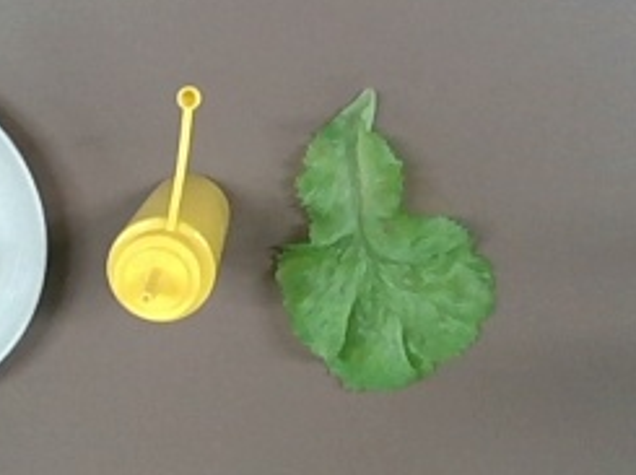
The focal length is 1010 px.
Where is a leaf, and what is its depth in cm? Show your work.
Position in the image: (388, 286)
Endpoints: (303, 168), (437, 363)
Apparent span = sqrt((437 - 303)^2 + (363 - 168)^2) = 237 px
Physical span ≈ 13.9 cm
Depth = focal length * physical span / apparent span = 1010 * 13.9 / 237 = 59.2 cm
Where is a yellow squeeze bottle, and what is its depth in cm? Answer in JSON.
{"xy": [164, 255], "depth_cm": 43.0}
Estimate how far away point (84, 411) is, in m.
0.60
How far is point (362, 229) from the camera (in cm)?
56.6
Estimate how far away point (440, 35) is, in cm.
56.2
